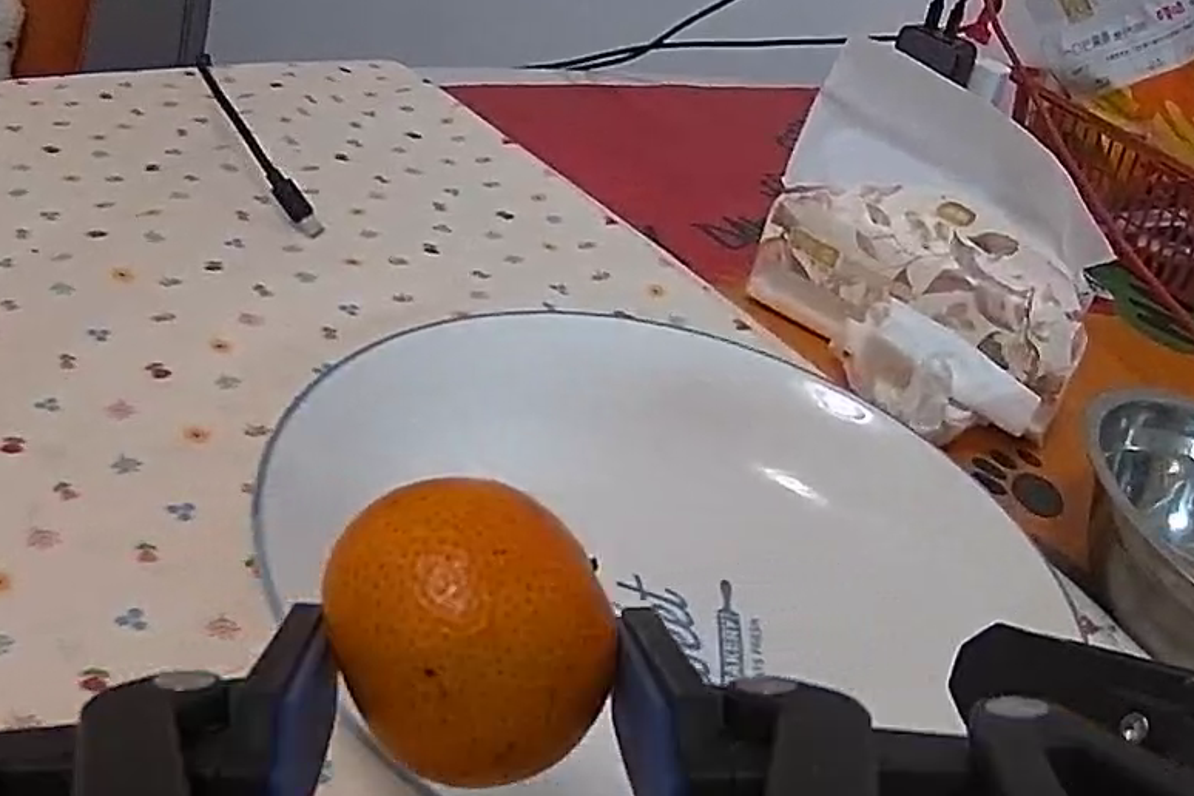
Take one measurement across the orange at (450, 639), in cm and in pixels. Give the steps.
True span ≈ 3.4 cm
Opposite edges: (347, 691), (594, 568)
Span in the image = √((594 − 347)² + (691 − 568)²) = 276 px
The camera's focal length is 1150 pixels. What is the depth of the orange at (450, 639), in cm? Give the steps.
Distance from the camera = focal length × true span / span in the image = 1150 × 3.4 / 276 = 14.2 cm
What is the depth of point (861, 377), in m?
0.414
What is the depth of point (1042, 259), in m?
0.412
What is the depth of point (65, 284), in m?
0.362
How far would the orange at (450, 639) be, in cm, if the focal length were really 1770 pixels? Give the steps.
Distance from the camera = focal length × true span / span in the image = 1770 × 3.4 / 276 = 21.8 cm
